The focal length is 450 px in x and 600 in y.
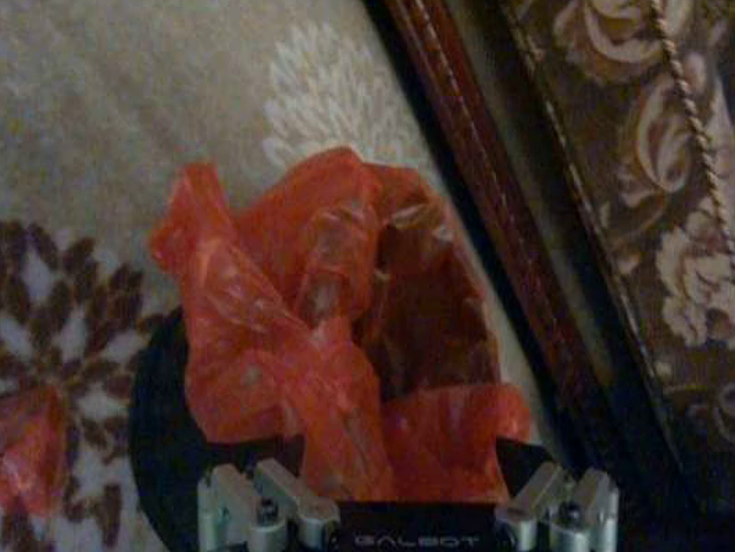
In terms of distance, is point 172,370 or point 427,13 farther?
point 427,13

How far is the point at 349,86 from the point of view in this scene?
79.2cm

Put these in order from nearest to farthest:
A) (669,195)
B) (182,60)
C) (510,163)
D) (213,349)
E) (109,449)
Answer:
(213,349) → (109,449) → (182,60) → (669,195) → (510,163)

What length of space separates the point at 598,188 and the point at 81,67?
2.293ft

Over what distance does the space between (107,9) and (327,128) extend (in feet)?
1.035

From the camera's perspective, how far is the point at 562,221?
0.860 m

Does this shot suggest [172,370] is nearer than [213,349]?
No

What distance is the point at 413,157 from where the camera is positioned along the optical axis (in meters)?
0.914

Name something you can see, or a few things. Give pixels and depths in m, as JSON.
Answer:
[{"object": "bin", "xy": [159, 423], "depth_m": 0.415}, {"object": "bag", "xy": [332, 324], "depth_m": 0.271}]

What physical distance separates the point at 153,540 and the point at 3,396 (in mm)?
152

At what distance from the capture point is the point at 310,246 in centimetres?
30.3

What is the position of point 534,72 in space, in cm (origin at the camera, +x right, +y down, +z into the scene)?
(25.3, -23.0, 68.8)

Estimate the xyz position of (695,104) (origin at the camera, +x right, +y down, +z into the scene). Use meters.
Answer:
(0.474, -0.185, 0.645)

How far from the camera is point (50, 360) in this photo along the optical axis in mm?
383

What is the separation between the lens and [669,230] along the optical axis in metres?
0.709

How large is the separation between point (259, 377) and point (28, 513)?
249 millimetres

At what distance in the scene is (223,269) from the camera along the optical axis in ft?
0.890

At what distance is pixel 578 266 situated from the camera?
34.95 inches
